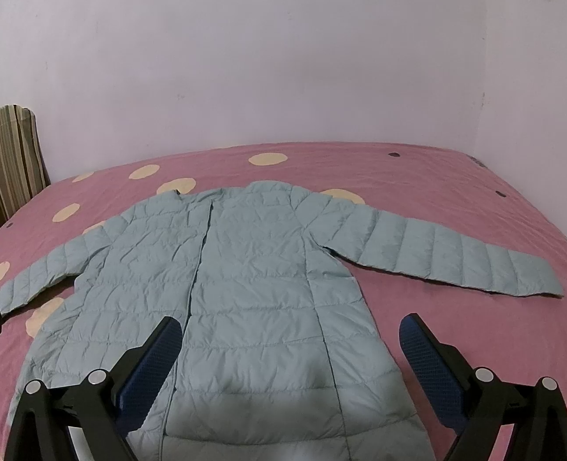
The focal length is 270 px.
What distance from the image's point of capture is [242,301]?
321mm

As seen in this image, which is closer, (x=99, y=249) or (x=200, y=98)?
(x=99, y=249)

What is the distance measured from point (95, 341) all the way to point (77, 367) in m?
0.045

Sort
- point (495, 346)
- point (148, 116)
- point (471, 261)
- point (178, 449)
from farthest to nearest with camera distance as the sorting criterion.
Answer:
1. point (148, 116)
2. point (471, 261)
3. point (495, 346)
4. point (178, 449)

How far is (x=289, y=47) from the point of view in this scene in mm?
717

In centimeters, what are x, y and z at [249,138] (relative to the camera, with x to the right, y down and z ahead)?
(-11.7, -31.6, 88.3)

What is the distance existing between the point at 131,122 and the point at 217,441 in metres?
1.011

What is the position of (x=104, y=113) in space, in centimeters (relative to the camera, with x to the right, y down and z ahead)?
(-68.5, -45.6, 78.9)

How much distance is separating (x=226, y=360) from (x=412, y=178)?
60.8cm

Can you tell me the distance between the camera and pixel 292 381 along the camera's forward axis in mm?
228

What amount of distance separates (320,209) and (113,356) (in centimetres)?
41.4

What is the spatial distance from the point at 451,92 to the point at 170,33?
3.351ft

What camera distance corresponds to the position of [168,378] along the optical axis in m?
0.225

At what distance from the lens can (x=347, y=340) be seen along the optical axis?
0.267 m

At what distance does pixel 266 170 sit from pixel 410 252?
16.59 inches

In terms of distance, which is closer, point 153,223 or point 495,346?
point 495,346

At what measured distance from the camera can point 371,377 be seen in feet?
0.734

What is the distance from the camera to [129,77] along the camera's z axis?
728 millimetres

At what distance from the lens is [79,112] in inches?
30.23

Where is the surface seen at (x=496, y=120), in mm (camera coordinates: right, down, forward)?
(799, -431, 710)

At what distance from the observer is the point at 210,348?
10.26 inches

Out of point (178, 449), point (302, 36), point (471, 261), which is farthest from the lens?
point (302, 36)

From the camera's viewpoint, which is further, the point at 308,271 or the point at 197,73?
the point at 197,73
